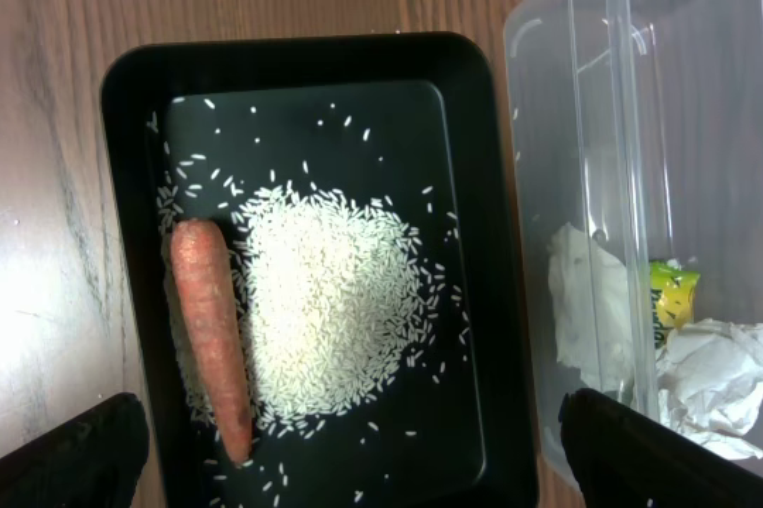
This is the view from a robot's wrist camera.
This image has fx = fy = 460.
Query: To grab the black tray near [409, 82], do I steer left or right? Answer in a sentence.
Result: In this image, the black tray near [409, 82] sits on the gripper's right.
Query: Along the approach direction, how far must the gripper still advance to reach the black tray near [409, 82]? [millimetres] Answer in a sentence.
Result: The approach depth from the fingertips to the black tray near [409, 82] is about 212 mm.
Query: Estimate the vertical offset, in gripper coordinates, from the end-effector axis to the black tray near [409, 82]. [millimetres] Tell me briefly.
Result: Move the gripper 45 mm up.
